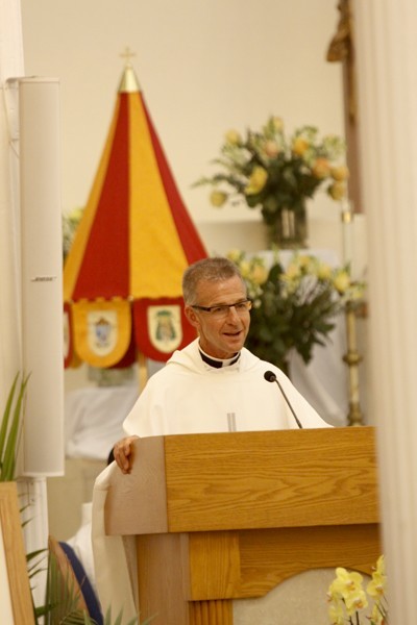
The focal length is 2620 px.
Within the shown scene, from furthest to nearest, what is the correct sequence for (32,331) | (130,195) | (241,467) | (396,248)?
(130,195), (32,331), (241,467), (396,248)

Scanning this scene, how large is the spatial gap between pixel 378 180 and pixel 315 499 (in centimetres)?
274

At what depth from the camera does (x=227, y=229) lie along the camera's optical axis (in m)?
22.1

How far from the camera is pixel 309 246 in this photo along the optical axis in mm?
21487

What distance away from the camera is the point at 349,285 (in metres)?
19.0

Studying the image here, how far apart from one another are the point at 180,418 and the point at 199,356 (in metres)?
0.40

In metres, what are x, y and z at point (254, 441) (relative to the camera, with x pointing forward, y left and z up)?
(7.78, -0.14, -0.38)

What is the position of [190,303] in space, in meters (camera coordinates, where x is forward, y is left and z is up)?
(9.98, 0.07, 0.03)

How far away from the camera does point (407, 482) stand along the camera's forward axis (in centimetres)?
516

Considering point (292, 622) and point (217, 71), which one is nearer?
point (292, 622)

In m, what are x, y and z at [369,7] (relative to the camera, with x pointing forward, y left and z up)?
(5.25, -0.32, 0.61)

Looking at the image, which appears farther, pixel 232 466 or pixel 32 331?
pixel 32 331

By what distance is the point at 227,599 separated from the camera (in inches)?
311

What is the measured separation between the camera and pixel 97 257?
1771 centimetres

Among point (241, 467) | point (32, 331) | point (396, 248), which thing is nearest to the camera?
point (396, 248)

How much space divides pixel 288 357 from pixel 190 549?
11227mm

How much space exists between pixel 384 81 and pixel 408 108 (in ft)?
0.25

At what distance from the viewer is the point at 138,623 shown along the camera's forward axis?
7.86m

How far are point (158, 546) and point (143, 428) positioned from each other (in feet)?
5.04

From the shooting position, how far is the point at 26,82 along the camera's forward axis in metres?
10.4

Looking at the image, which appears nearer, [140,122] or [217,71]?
[140,122]

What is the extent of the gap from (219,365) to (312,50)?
13.9 m

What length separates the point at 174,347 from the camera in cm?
1732
